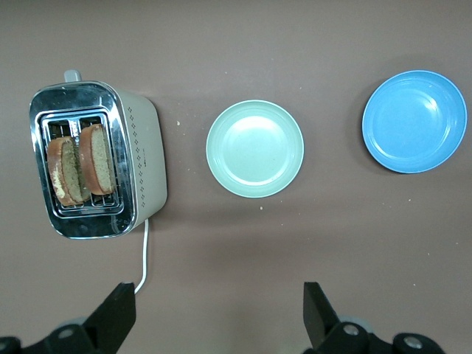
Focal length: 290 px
Which way should I slide the crop box to centre the toaster, right or left?
Left.
Would it be wrong to say the toaster is in the left half of the picture?
No.
